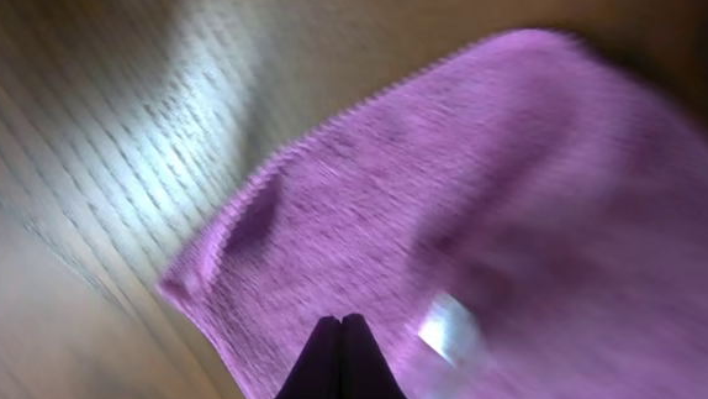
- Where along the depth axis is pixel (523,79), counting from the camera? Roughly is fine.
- Roughly 0.11 m
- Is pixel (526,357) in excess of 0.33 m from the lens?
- No
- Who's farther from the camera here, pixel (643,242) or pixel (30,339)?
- Pixel (30,339)
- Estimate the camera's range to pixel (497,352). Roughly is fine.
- Roughly 0.14 m
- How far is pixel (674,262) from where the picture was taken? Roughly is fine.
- Roughly 0.13 m
